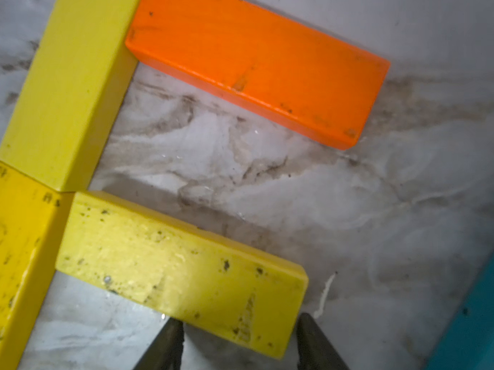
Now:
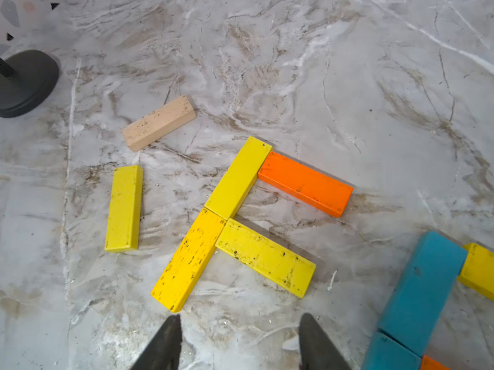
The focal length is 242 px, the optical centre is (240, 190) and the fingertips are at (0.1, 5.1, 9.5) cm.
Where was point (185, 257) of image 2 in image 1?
out of view
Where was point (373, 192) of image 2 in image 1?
[433, 72]
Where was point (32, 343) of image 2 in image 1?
out of view
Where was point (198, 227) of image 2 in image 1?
out of view
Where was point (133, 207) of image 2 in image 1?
out of view
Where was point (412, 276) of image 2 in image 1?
out of view
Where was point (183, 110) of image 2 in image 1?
out of view
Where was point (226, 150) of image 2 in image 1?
out of view
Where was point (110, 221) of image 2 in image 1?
out of view
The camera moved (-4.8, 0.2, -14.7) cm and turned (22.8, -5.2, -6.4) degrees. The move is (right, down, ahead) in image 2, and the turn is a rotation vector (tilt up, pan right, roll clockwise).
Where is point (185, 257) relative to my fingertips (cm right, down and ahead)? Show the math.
In image 1: out of view, so can't triangulate
Estimated depth ~ 23.0 cm
Right of the camera ~ -5.2 cm
Down from the camera ~ 5.9 cm
From the fingertips = (right, down, depth) - fingertips = (-5.2, 5.9, 23.0) - (0.1, 5.1, 9.5) = (-5.3, 0.8, 13.5) cm
Between the fingers? no
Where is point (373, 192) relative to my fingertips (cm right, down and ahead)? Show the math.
In image 1: (433, 72)
Lens distortion: small
Corrected for the turn = (433, 72) rotated by (-22.8, 5.2, 6.4) degrees = (458, 194)
Shift in x = 458 - 373 = 85 px
Pixels from centre = 458 - 240 = 218 px
Depth = (focal length * move right - pixels from centre * move ahead) / shift = (242 * (-4.8) - 218 * (-14.7)) / 85 = (-1161.6 - (-3204.6)) / 85 = 2043 / 85 = 24.0 cm
Right of the camera = (x - centre x) * depth / focal length = (373 - 240) * 24.0 / 242 = 13.2 cm
Down from the camera = (y - centre y) * depth / focal length = (192 - 190) * 24.0 / 242 = 0.2 cm
From the fingertips = (right, down, depth) - fingertips = (13.2, 0.2, 24.0) - (0.1, 5.1, 9.5) = (13.1, -4.9, 14.5) cm
Between the fingers? no
